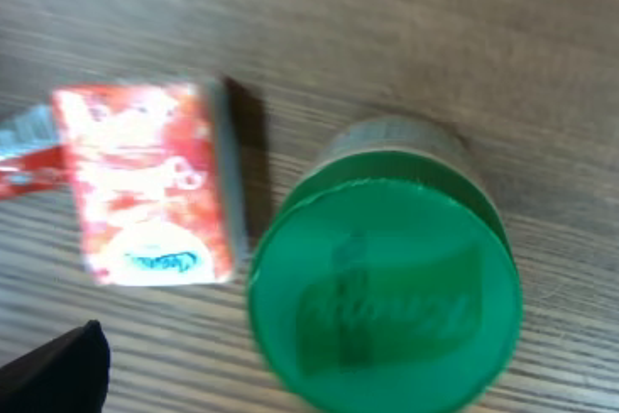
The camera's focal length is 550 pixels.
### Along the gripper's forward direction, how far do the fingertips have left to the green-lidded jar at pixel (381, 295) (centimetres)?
3.1 cm.

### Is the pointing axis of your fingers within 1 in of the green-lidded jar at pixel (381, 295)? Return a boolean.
True

